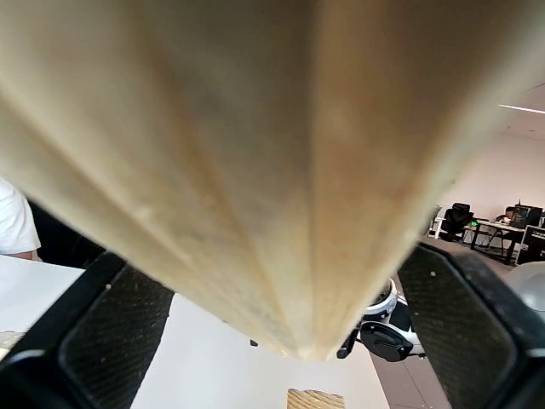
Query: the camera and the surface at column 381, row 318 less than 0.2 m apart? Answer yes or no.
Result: No.
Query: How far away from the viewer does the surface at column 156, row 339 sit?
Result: Roughly 7.8 cm.
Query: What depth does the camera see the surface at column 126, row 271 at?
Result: Roughly 6.5 cm.
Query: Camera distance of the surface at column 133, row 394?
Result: Roughly 6.8 cm.
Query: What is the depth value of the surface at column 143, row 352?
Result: Roughly 7.0 cm.
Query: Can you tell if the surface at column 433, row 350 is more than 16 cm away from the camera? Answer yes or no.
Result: No.
